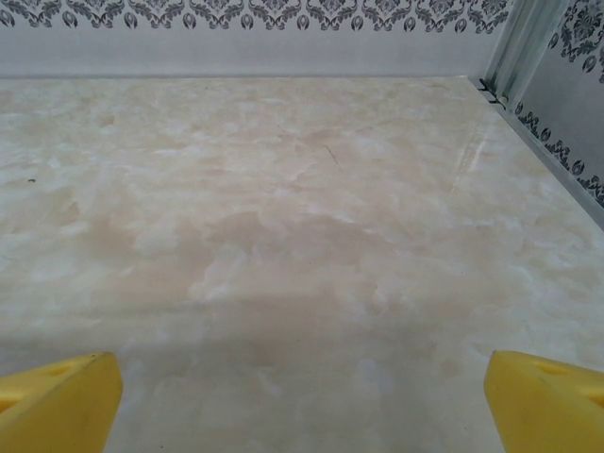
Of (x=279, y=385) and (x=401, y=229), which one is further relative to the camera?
(x=401, y=229)

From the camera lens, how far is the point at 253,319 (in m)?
0.199

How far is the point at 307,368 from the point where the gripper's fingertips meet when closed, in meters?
0.094

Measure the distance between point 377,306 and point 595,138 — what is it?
0.302 metres

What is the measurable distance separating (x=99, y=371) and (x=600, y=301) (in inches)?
10.23

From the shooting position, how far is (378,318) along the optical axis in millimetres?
203

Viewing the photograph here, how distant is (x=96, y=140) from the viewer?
0.303 metres

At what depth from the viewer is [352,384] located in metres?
0.177

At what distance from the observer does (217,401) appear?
0.555ft

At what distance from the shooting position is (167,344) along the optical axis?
0.612ft

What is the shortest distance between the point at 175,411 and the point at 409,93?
354mm

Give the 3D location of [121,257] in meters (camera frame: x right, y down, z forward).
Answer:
(-0.109, 0.016, 0.223)

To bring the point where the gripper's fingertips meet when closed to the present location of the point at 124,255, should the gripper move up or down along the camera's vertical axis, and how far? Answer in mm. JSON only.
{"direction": "up", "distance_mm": 20}

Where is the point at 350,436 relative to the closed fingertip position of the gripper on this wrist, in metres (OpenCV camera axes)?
(0.021, 0.055, 0.068)

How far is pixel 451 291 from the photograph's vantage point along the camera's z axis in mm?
217

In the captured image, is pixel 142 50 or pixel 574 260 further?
pixel 142 50

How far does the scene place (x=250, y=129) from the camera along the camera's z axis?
324mm

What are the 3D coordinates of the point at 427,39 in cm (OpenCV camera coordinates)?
(14.3, -21.8, 41.9)

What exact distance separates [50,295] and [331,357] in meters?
0.157

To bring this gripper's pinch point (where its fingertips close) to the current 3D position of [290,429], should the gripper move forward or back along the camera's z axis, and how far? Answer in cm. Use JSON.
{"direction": "forward", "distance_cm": 6.9}

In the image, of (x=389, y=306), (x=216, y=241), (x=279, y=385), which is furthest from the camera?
(x=216, y=241)

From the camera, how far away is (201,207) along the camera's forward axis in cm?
25.5

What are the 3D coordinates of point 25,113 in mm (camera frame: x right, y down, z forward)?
(-245, -103, 325)

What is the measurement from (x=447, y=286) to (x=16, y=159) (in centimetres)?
32.4

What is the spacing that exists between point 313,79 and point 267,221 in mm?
215

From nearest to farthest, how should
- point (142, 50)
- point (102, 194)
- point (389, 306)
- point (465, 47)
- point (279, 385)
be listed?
point (279, 385), point (389, 306), point (102, 194), point (142, 50), point (465, 47)

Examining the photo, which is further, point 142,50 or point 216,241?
point 142,50
